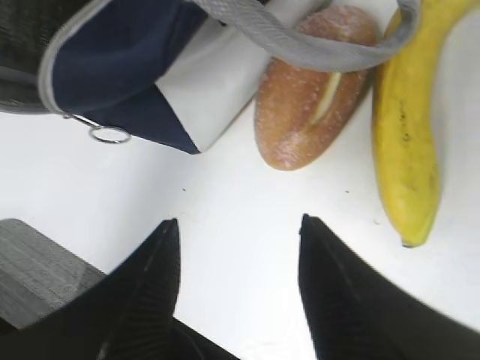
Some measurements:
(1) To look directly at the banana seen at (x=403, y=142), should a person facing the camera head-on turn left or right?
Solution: left
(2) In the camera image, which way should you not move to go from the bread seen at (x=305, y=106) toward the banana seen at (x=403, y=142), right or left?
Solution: left
